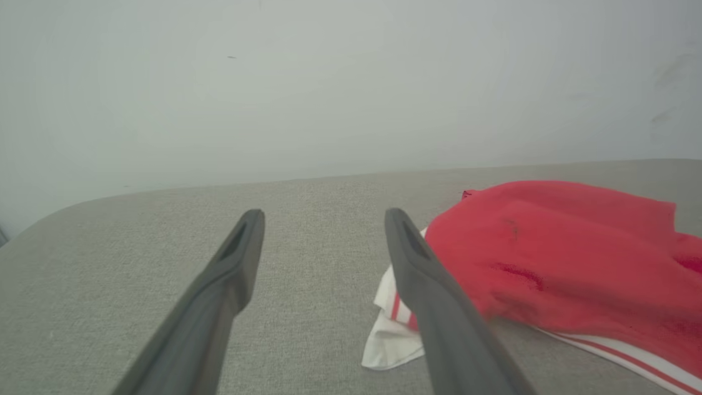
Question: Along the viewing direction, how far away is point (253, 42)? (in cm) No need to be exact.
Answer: 49

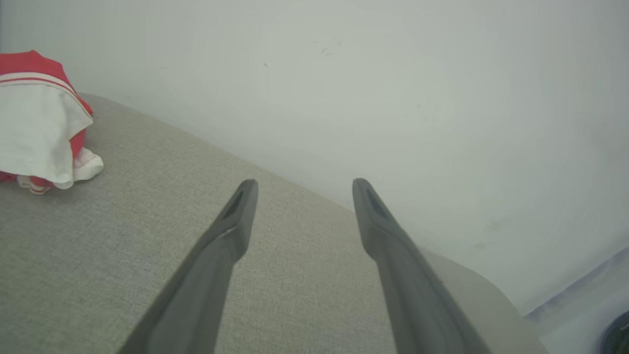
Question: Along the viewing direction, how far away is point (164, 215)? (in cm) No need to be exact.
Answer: 27

